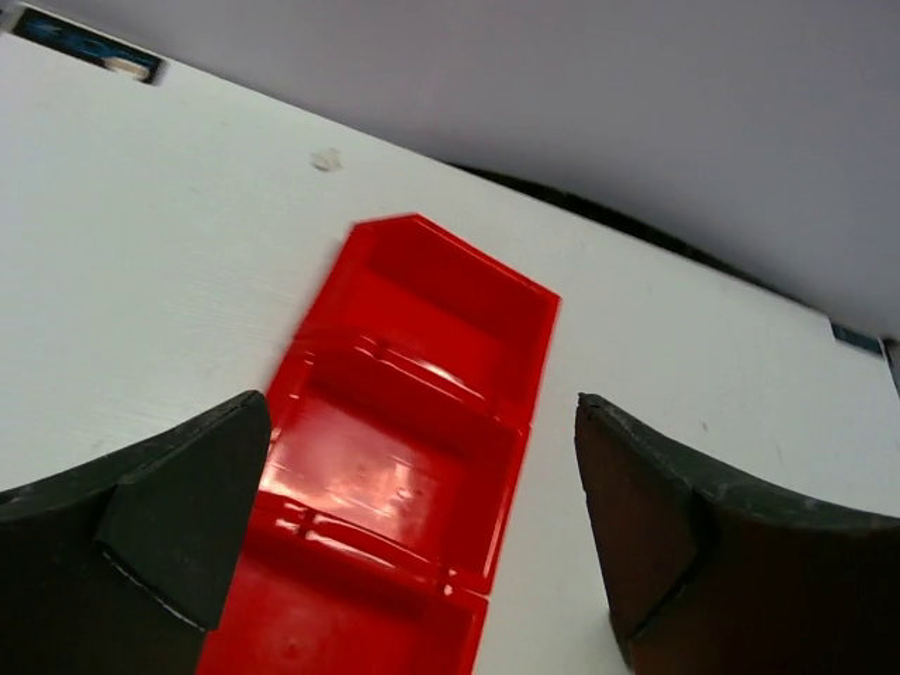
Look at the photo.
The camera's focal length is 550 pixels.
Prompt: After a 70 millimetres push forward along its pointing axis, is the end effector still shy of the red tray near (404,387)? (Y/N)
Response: Y

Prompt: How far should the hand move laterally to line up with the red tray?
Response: left by 21 millimetres

